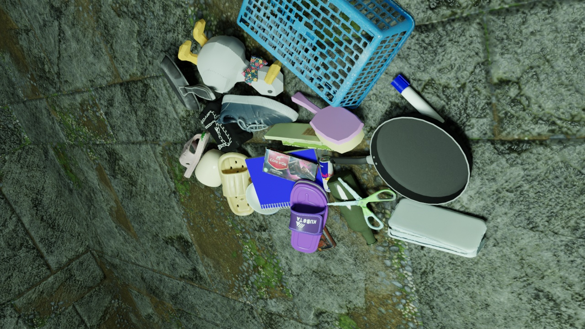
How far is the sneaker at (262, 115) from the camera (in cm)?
110.6
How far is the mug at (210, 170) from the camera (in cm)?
135.7
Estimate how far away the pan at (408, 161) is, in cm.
96.0
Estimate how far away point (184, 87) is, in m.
1.146
